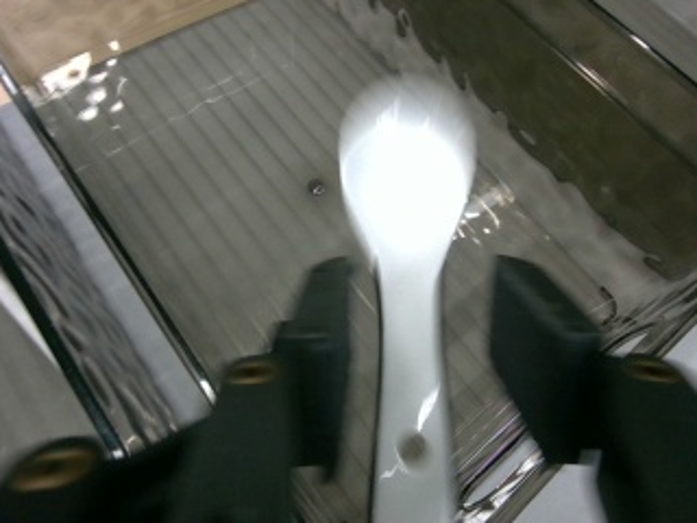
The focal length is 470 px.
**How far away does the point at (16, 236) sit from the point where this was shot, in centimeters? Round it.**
14 cm

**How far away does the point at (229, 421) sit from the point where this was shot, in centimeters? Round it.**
6 cm

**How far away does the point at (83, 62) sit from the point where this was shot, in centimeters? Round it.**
24 cm

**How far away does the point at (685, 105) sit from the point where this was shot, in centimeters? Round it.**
15 cm

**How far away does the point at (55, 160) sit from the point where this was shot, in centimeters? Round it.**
22 cm

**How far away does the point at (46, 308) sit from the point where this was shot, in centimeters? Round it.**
12 cm

